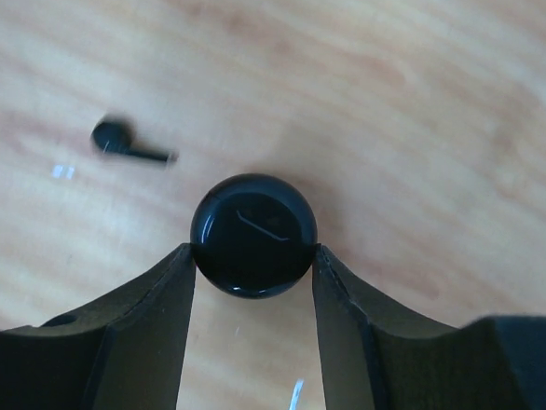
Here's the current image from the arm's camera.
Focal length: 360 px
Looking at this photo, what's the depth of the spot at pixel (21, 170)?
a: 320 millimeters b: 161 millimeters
b: 161 millimeters
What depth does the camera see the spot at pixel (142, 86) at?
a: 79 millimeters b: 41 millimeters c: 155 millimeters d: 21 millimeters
c: 155 millimeters
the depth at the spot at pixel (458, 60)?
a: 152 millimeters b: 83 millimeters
a: 152 millimeters
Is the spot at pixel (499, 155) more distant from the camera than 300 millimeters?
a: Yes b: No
b: No
